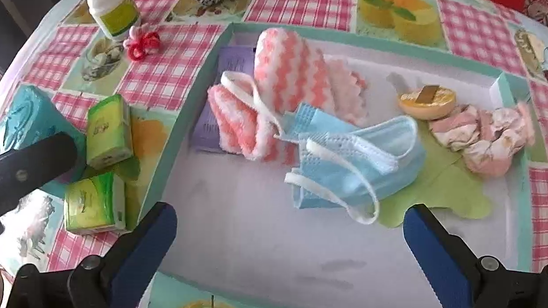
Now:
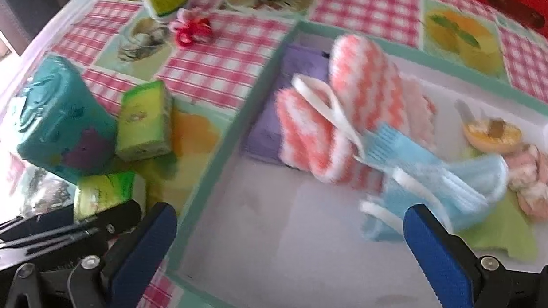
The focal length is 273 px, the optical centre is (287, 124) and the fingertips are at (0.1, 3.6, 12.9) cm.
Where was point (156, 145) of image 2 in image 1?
[119, 151]
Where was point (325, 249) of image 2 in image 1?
[268, 222]
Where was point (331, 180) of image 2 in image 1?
[259, 158]
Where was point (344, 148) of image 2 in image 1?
[266, 129]
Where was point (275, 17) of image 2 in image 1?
[215, 21]
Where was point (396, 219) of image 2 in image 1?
[316, 185]
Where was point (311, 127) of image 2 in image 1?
[237, 115]
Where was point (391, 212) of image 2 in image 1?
[311, 179]
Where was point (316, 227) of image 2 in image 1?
[259, 203]
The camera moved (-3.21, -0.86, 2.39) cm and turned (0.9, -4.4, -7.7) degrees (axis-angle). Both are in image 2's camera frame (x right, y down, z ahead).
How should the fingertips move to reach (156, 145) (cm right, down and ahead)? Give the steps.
In image 1: (119, 151)
Lens distortion: too large to triangulate
Depth by eye ≈ 19.2 cm
Right of the camera ≈ -10.1 cm
Down from the camera ≈ 1.6 cm
From the fingertips = (right, down, depth) - fingertips = (-10.1, 1.6, 19.2) - (0.1, 3.6, 12.9) = (-10.2, -2.0, 6.3) cm
Between the fingers? no
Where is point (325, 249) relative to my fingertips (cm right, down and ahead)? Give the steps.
In image 1: (268, 222)
Lens distortion: too large to triangulate
Depth by eye ≈ 16.1 cm
Right of the camera ≈ 2.4 cm
Down from the camera ≈ 8.0 cm
From the fingertips = (right, down, depth) - fingertips = (2.4, 8.0, 16.1) - (0.1, 3.6, 12.9) = (2.3, 4.4, 3.2) cm
Between the fingers? no
